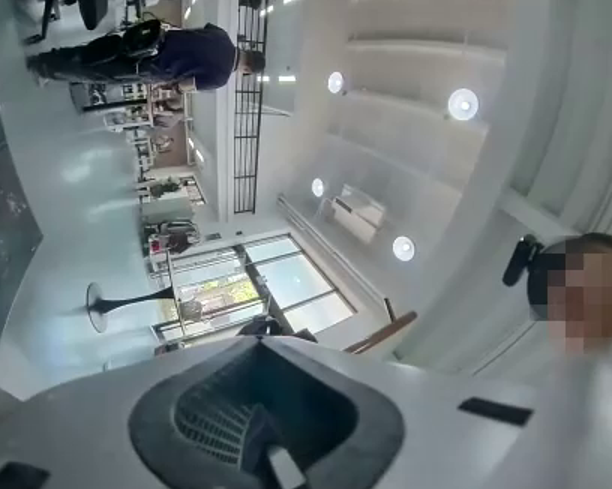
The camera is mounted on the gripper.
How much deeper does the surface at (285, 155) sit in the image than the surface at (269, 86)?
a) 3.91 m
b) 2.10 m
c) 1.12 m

c

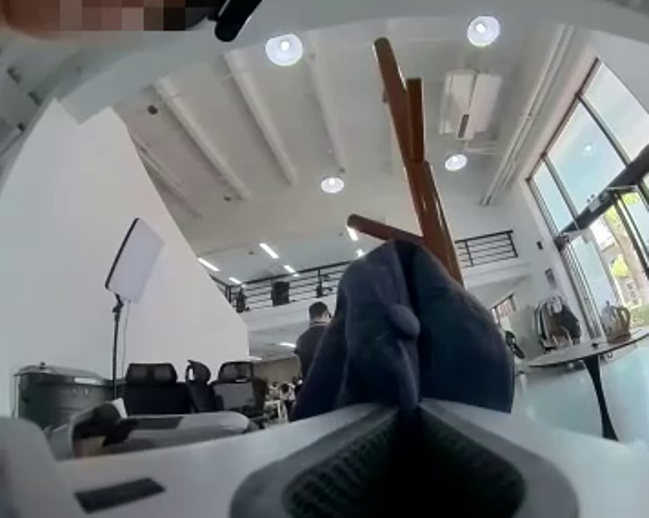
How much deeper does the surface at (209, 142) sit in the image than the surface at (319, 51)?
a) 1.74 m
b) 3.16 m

a

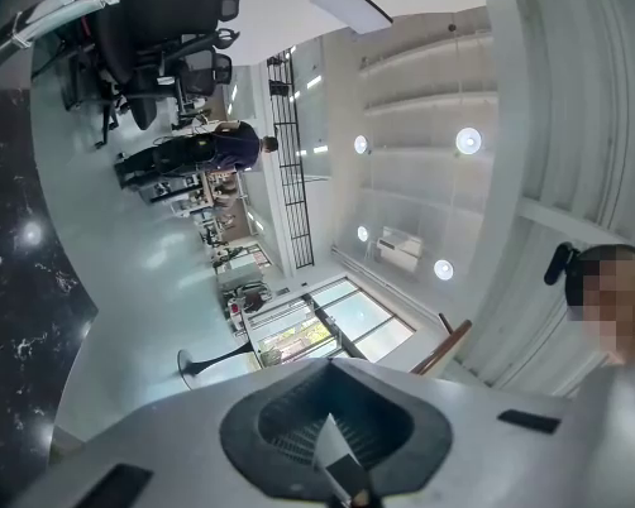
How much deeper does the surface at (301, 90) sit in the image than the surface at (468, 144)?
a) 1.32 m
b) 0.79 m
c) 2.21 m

c

